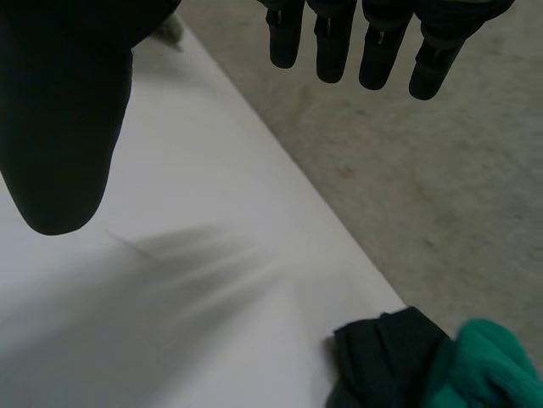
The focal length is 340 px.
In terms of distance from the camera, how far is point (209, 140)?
460 mm

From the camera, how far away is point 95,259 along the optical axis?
0.702 ft

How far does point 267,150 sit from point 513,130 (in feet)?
1.368

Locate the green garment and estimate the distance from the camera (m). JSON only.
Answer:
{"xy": [479, 366], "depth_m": 0.235}

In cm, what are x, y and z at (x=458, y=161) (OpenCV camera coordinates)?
(33.7, -6.9, 58.9)

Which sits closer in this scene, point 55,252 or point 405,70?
point 55,252

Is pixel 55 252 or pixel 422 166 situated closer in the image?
pixel 55 252

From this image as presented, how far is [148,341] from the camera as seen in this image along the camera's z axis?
8.06 inches

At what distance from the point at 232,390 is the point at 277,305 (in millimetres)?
108

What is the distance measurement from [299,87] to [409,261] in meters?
0.415

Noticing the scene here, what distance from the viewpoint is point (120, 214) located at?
0.255 m

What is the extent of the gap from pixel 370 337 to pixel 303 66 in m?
0.568

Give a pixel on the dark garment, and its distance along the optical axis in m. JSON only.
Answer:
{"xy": [382, 358], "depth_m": 0.297}

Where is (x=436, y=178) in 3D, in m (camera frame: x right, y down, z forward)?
(0.306, -0.041, 0.606)

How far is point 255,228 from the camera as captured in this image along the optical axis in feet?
1.291

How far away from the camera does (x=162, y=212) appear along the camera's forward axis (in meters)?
0.291

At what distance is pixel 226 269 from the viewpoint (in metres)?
0.306

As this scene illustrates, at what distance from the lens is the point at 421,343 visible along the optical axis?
0.356 meters

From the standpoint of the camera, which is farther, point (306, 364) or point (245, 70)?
point (245, 70)
